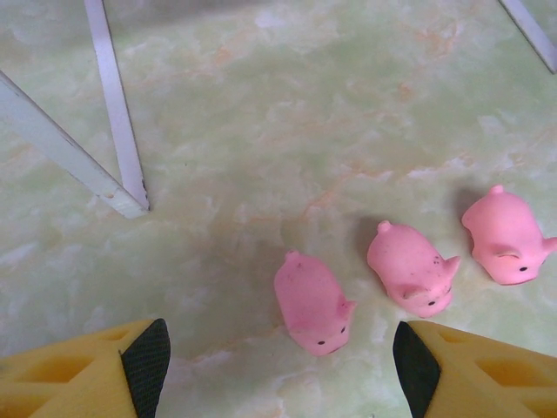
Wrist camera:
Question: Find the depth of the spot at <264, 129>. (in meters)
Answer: 0.210 meters.

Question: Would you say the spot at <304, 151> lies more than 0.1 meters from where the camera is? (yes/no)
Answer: yes

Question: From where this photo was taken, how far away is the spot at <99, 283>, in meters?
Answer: I'd say 0.179 meters.

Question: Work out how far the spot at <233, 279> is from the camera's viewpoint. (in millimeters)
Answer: 180 millimeters, roughly.

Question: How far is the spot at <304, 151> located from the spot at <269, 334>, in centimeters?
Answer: Just about 10.5 centimeters.

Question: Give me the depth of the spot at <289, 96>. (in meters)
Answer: About 0.218 meters from the camera.

